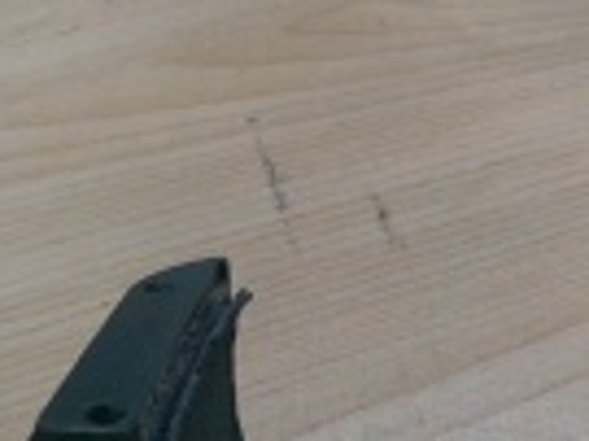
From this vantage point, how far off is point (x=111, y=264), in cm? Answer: About 21.3 cm
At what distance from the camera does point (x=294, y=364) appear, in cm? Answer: About 19.6 cm
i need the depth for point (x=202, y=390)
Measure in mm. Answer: About 87 mm
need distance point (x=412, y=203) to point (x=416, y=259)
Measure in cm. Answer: About 1.5 cm
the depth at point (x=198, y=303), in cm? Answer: About 9.3 cm
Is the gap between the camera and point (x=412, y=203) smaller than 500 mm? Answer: Yes
